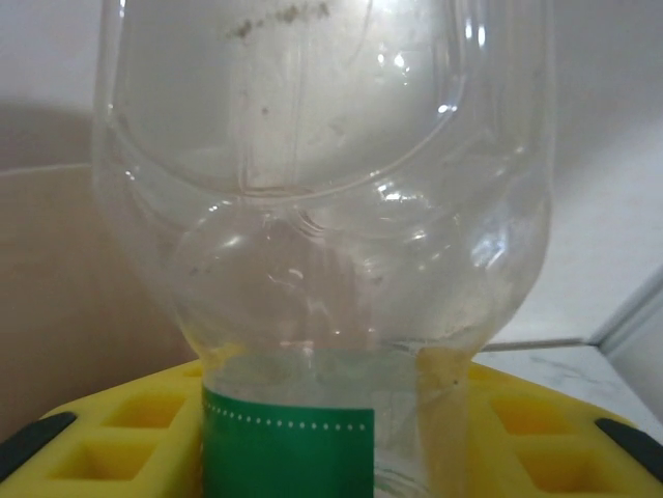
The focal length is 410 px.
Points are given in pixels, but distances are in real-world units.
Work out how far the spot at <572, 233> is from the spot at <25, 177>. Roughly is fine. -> about 59cm
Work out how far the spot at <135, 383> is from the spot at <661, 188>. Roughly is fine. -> about 66cm
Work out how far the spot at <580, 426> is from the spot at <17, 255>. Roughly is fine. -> about 33cm
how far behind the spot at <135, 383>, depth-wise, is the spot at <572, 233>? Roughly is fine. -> about 47cm
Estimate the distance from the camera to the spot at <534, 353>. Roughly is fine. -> about 70cm
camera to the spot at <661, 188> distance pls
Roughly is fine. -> about 53cm
